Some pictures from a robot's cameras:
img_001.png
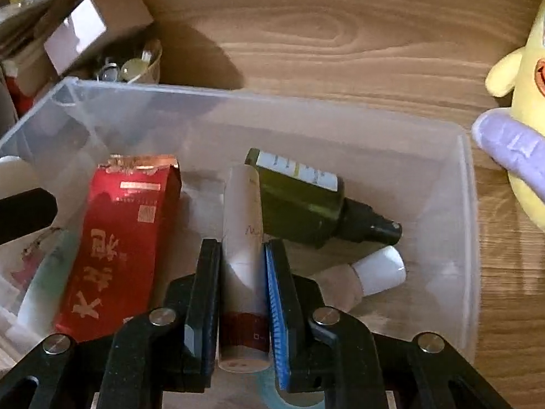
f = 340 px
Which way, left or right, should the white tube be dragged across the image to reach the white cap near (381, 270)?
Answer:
right
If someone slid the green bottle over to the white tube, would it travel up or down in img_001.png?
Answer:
down
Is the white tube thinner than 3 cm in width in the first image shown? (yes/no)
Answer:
Yes.
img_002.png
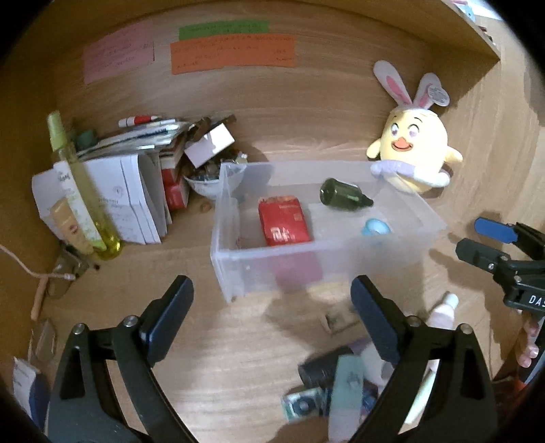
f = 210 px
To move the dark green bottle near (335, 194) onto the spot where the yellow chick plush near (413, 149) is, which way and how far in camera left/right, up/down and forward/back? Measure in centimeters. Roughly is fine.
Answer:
right 16; up 9; forward 2
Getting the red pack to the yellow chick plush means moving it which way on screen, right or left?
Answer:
right
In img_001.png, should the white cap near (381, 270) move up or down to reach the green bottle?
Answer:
up
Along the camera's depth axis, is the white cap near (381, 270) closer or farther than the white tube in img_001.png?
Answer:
farther
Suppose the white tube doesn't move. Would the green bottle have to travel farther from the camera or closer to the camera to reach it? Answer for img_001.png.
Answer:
closer
